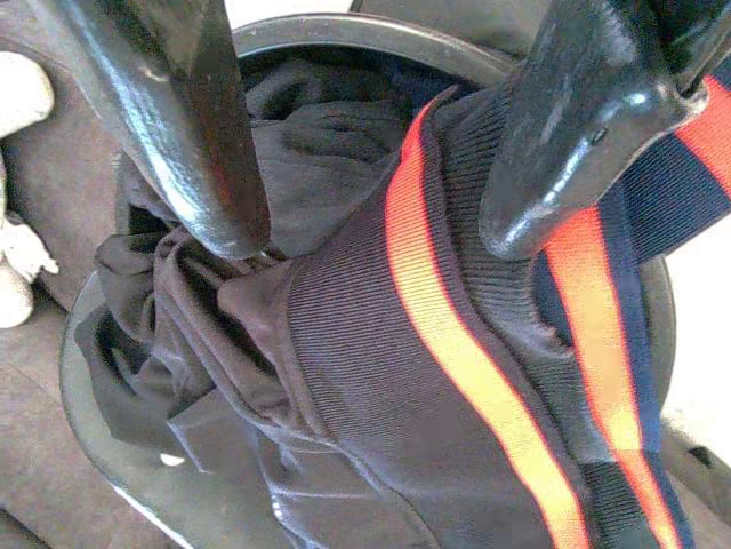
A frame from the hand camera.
How much distance separates the camera from the point at column 514, row 262 in mm? Roughly is fine. approximately 103 mm
Estimate, in the real 3D scene, the distance from the point at column 103, row 108 to the point at column 342, row 418. In mm, please. Roughly is fine. approximately 112 mm
Pick the farther one: the point at column 464, row 54 or the point at column 359, row 472. the point at column 359, row 472
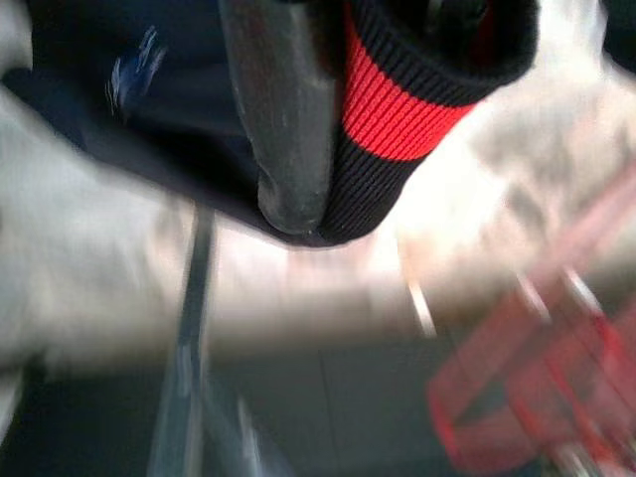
How much distance separates the camera from the point at column 554, row 201 in mm? Roughly is fine. approximately 1188 mm
Estimate, in the real 3D scene, the distance from the point at column 373, row 35 to the point at column 544, row 158. In mm, please. Roughly is fine. approximately 1170 mm
Pick the farther one: the point at column 509, row 171 or the point at column 447, row 96. the point at column 509, row 171
